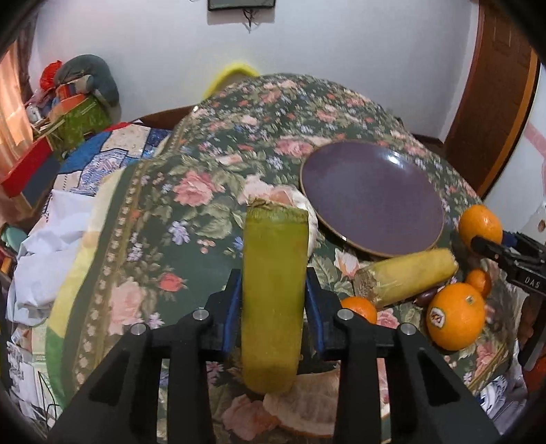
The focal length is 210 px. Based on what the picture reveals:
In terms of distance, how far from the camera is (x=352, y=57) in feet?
3.61

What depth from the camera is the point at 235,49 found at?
1.00 metres

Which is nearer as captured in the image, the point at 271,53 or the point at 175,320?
the point at 175,320

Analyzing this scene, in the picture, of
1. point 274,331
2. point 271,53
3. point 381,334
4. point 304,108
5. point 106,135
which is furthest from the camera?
point 271,53

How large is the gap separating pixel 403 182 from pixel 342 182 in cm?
9.7

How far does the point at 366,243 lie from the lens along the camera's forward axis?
18.9cm

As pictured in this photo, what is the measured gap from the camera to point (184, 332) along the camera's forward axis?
65 mm

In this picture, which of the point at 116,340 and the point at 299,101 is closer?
the point at 116,340

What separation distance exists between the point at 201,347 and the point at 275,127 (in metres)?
0.40

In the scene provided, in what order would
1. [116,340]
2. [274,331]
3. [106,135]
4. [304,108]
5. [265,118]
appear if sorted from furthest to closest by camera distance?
[106,135], [304,108], [265,118], [116,340], [274,331]

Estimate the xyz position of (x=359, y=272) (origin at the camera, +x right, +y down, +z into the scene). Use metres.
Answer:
(0.068, 0.040, 0.155)

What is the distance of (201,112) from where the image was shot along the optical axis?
0.53 metres

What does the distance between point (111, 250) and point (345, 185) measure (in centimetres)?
29.8

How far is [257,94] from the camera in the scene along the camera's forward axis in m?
0.51

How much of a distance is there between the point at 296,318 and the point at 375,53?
1.77m

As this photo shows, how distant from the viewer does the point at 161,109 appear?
1211mm

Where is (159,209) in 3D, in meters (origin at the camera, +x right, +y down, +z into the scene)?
(-0.124, -0.014, 0.209)

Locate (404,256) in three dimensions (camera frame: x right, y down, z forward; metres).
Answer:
(0.112, 0.030, 0.155)

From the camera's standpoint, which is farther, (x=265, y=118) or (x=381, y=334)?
(x=265, y=118)

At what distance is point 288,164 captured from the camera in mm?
272

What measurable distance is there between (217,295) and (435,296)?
0.578 feet

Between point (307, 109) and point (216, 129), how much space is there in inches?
8.78

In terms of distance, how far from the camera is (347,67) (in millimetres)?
1165
